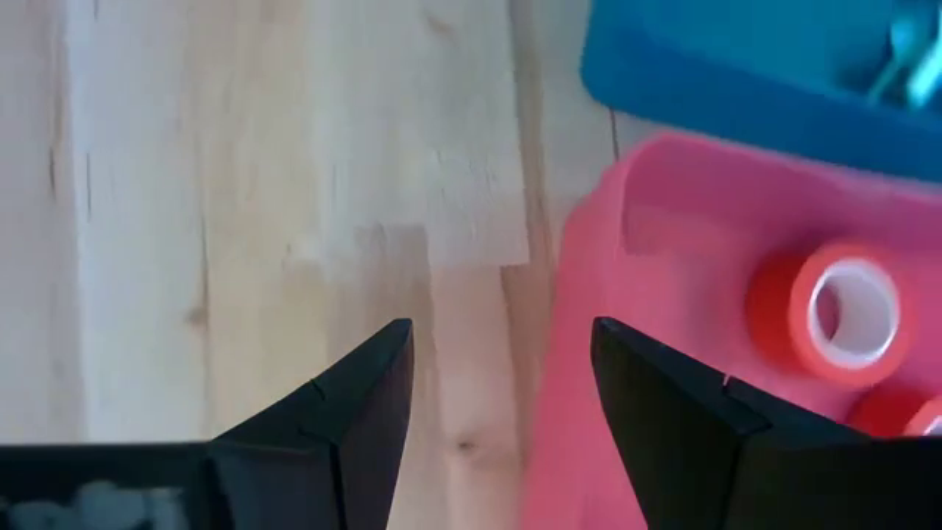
Operator: To slide the red tape roll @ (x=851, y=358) to the horizontal centre of the photo, which way should it move, right or left?
(a) left
(b) right
Robot: a
Operator: Relative to the red tape roll, is steering to the left a move toward or away from it?
(a) toward
(b) away from
Robot: b
